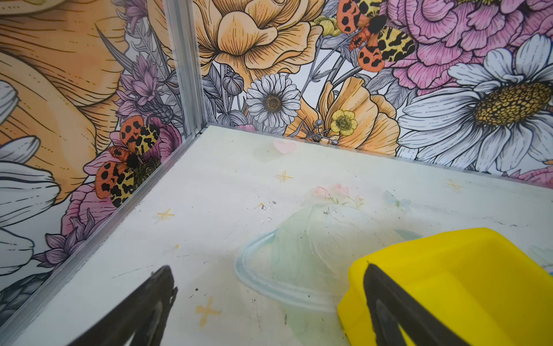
- how much distance between gripper fingers and the yellow bin at (x=465, y=273)
I need it in centimeters. Format: JSON
- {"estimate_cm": 26.9}
